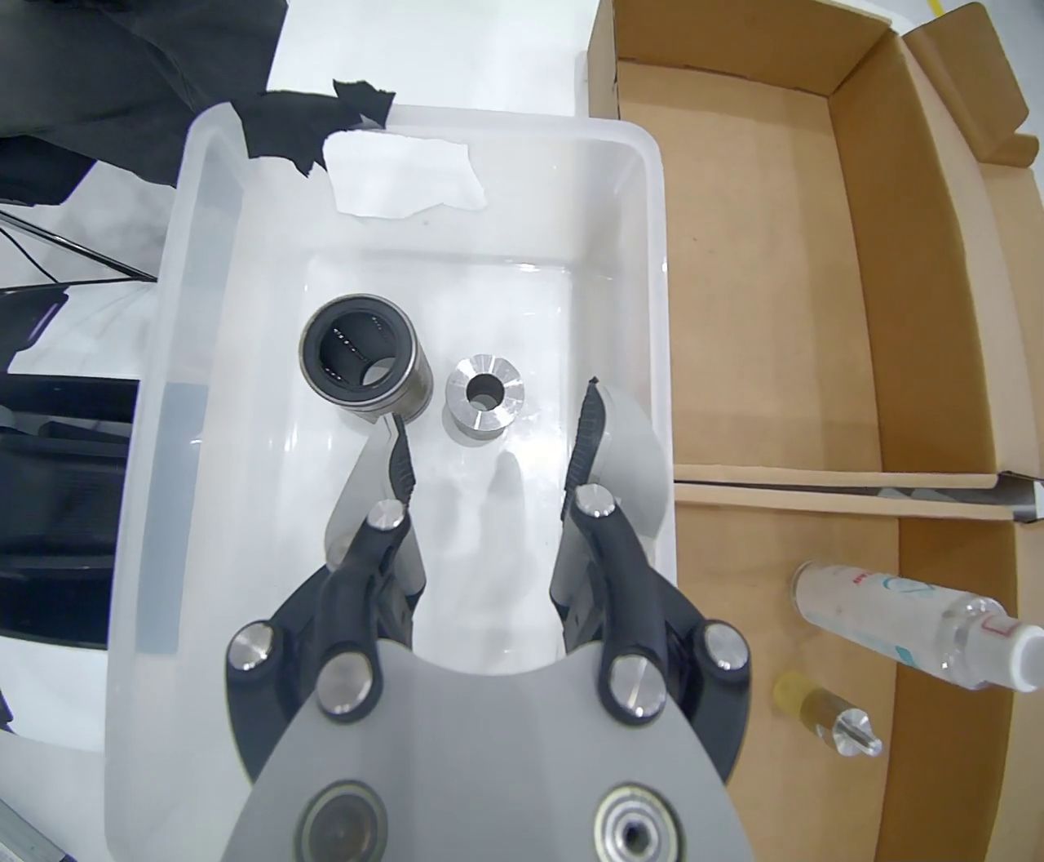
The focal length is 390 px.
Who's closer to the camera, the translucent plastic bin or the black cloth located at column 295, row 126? the black cloth
